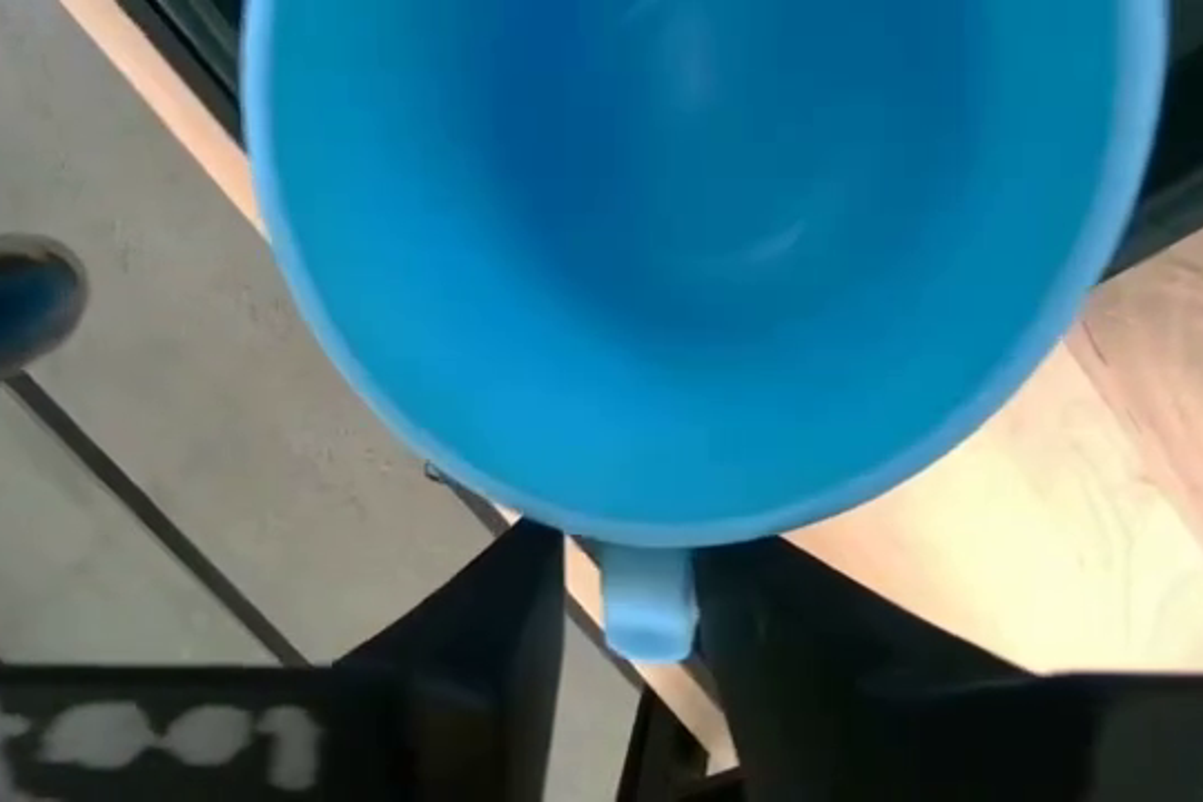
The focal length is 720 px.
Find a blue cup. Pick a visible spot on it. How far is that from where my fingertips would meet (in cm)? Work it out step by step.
Where the fingertips would meet: pixel (635, 534), depth ≈ 11.0 cm
Blue cup: pixel (693, 237), depth ≈ 11.9 cm
Ahead = object depth − fingertip depth = 11.9 − 11.0 = 0.9 cm
Right of the fingertips ≈ 1.1 cm
Down from the fingertips ≈ -4.7 cm
Distance = √(ahead² + right² + down²) = √(0.9² + 1.1² + (-4.7)²) = 4.9 cm
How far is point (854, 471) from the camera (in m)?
0.073
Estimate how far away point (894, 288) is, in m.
0.091
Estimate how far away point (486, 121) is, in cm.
10.7
